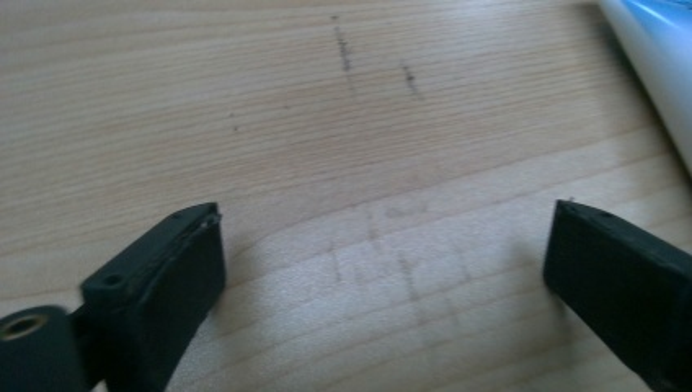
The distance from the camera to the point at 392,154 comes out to 11.8 cm.
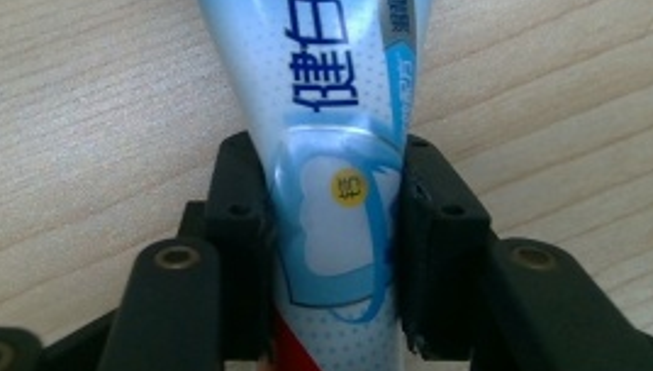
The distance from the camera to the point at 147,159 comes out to 11.8 cm.
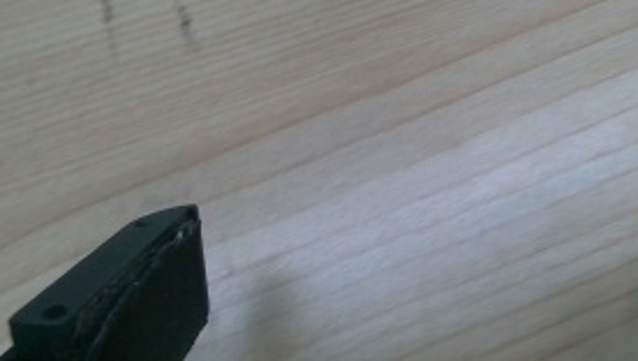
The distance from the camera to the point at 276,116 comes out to 13.4 cm.
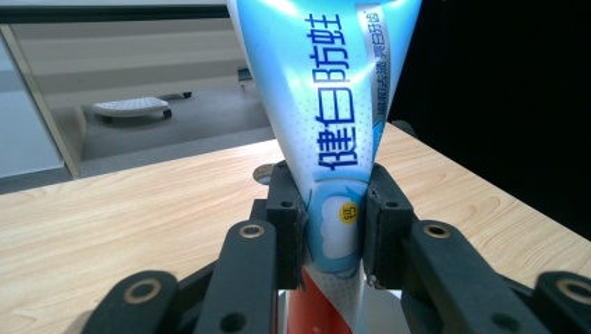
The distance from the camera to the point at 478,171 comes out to 128.5 cm.
